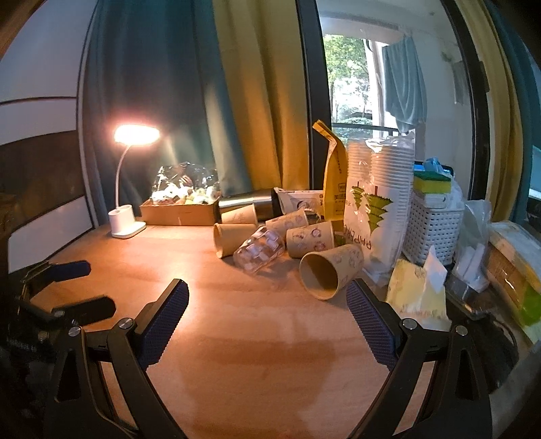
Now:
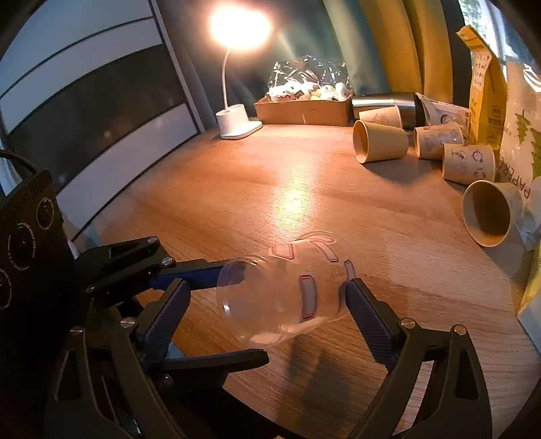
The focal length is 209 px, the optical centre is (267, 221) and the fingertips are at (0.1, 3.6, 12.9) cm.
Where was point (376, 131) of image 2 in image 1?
[230, 231]
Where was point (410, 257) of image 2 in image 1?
[256, 322]
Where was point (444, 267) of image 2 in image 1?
[287, 323]
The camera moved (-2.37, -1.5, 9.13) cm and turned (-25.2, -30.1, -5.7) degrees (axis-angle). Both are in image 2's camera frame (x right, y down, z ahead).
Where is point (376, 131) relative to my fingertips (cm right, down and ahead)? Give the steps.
Same point in image 1: (230, 231)
Lens distortion: too large to triangulate
Depth ≈ 25.7 cm
Right of the camera ≈ 16.1 cm
Down from the camera ≈ -13.4 cm
From the fingertips = (right, down, depth) - fingertips = (16.1, -13.4, 25.7) - (0.1, 3.6, 12.9) = (16.0, -17.0, 12.8) cm
Between the fingers? no
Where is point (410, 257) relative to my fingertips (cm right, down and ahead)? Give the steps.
Same point in image 1: (256, 322)
Lens distortion: too large to triangulate
Depth ≈ 17.1 cm
Right of the camera ≈ 14.3 cm
Down from the camera ≈ 3.5 cm
From the fingertips = (right, down, depth) - fingertips = (14.3, 3.5, 17.1) - (0.1, 3.6, 12.9) = (14.2, -0.1, 4.2) cm
Between the fingers? no
